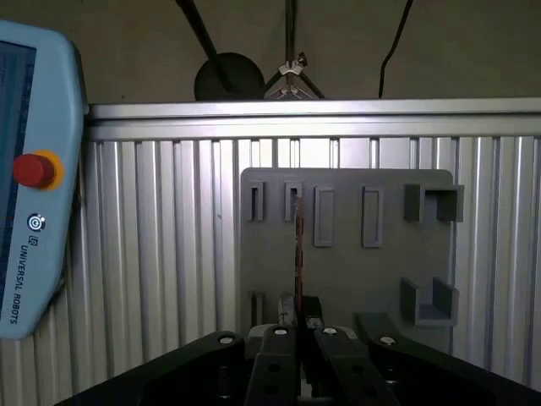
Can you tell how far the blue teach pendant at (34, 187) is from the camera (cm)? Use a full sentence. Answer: From where the picture was taken, the blue teach pendant at (34, 187) is about 30.3 centimeters away.
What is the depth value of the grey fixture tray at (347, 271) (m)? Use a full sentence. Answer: The camera is separated from the grey fixture tray at (347, 271) by 0.331 meters.
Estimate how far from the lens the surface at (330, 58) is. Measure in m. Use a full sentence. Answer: The z-distance from the camera to the surface at (330, 58) is 1.148 meters.
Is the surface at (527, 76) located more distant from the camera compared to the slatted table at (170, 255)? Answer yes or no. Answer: Yes
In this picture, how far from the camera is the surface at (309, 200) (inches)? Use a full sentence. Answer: The surface at (309, 200) lies at roughly 12.8 inches from the camera.
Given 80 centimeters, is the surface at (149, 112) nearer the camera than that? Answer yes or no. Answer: Yes
